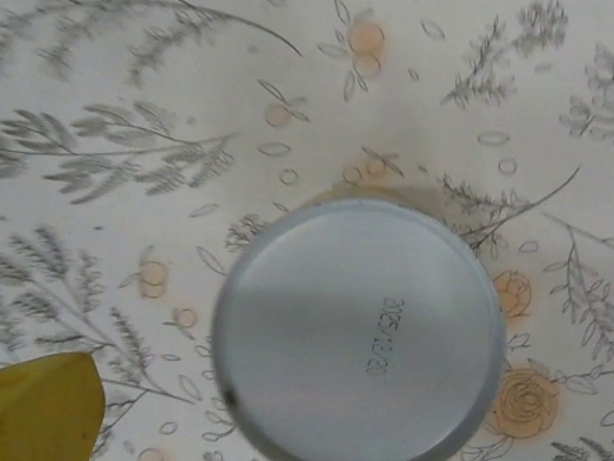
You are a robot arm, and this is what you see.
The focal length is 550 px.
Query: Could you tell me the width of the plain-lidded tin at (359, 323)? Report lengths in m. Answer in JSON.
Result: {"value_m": 0.074}
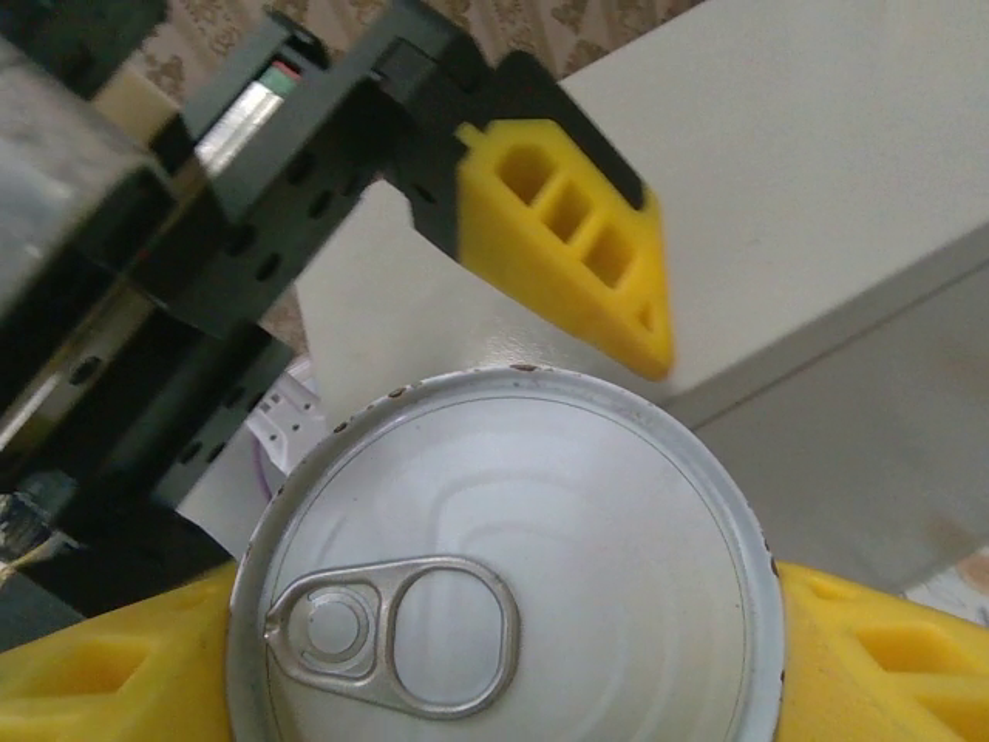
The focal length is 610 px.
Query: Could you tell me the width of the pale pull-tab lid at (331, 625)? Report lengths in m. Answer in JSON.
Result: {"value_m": 0.019}
